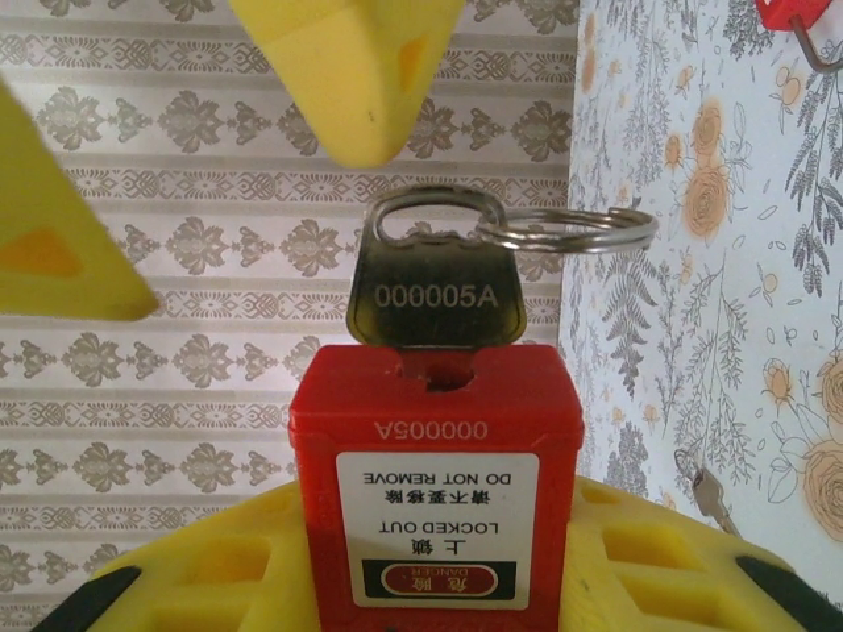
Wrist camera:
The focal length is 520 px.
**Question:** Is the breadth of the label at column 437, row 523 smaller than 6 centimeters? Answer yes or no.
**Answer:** yes

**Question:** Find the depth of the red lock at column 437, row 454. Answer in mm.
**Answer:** 67

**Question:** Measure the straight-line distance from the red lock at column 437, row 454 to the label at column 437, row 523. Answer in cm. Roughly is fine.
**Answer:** 1

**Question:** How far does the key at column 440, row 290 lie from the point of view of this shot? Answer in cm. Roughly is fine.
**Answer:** 8

